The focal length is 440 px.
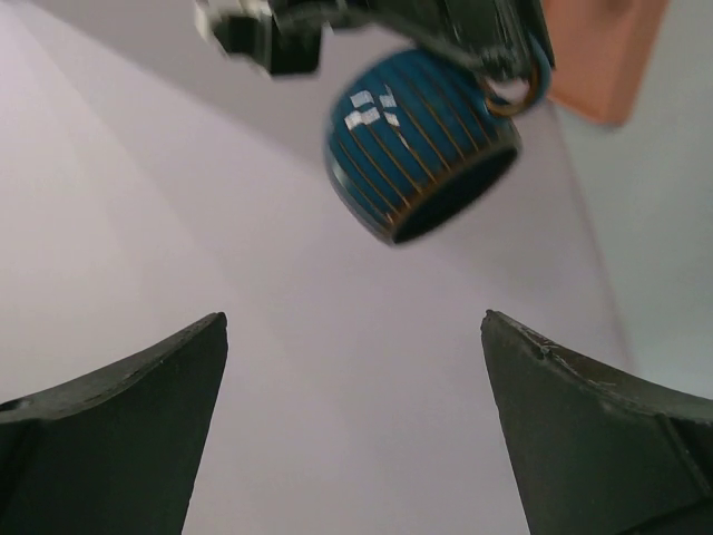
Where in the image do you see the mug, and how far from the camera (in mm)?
(418,146), 175 mm

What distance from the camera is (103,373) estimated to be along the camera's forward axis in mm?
93

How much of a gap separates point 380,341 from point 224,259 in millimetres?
254

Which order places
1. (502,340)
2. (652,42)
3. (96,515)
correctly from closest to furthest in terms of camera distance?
(96,515)
(502,340)
(652,42)

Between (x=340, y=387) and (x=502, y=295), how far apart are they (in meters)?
0.281

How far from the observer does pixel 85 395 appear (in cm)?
8.1

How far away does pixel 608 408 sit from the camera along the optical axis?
75mm

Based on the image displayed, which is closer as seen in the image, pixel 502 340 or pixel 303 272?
pixel 502 340

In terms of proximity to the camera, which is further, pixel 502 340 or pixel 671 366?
pixel 671 366

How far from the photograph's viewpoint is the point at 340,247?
2.142ft

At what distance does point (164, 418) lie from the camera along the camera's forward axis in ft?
0.334

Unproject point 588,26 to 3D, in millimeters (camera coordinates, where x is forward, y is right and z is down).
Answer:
(634, 336, -360)

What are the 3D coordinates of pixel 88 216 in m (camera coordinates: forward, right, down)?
(0.619, -0.390, -0.078)

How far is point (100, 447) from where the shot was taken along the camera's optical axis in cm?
7.8

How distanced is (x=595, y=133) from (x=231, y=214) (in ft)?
1.870

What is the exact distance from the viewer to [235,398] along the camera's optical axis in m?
0.581

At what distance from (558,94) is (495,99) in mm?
639

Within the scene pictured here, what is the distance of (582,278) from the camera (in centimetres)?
68.6
